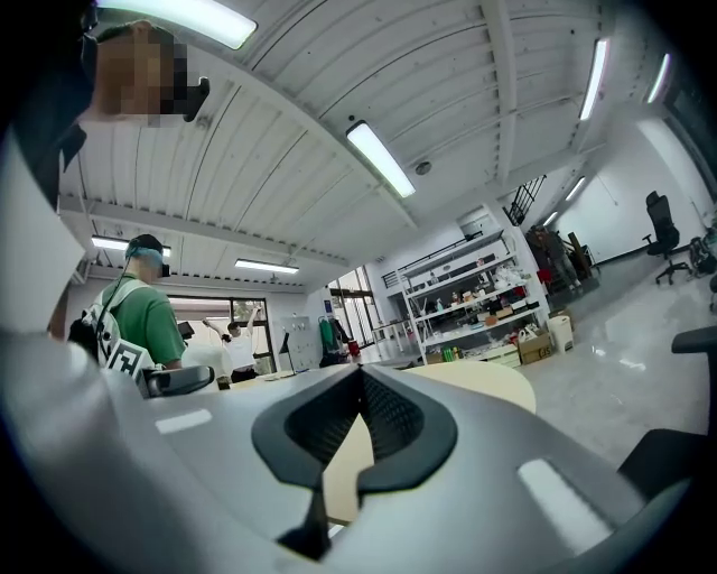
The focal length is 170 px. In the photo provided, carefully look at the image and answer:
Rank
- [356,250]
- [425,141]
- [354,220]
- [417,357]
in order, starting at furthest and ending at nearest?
[356,250]
[417,357]
[354,220]
[425,141]

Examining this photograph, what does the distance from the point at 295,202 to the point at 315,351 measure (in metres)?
3.609

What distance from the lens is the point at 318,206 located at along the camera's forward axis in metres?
2.205

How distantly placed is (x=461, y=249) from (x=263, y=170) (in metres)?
2.800

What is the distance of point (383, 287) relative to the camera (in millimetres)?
5696

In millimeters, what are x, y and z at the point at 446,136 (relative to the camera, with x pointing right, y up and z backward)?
(969, 1742, -1528)

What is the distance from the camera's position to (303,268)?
3.854 m

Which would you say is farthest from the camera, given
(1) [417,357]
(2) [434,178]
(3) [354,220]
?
(1) [417,357]

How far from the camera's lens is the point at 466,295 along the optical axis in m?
2.395

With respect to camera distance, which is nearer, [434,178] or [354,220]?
[434,178]

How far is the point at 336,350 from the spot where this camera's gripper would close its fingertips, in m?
5.074

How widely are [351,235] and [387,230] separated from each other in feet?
2.436

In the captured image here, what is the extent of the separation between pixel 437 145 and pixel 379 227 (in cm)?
172.7

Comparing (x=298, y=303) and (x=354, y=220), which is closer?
(x=354, y=220)

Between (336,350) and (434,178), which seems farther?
(336,350)

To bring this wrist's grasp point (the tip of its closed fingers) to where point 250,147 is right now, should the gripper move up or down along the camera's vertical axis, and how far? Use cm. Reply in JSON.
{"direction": "up", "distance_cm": 130.3}

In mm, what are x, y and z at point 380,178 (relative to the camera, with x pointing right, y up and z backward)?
(183, 1254, -1865)

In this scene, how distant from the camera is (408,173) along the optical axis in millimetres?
2012

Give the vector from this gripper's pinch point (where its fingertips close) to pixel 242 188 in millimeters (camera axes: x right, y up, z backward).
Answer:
(-1373, 1100, -1407)

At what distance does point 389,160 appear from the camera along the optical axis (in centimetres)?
140.6

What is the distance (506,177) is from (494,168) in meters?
0.266

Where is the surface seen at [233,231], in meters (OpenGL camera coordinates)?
(-1.905, 0.731, -2.032)

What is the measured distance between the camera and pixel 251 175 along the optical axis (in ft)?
4.640

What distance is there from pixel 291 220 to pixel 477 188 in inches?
128.34

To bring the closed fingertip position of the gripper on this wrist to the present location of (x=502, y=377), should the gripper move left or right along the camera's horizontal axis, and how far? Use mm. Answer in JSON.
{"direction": "right", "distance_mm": 526}

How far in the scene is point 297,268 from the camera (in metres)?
3.050

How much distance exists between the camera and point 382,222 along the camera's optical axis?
301.2 cm
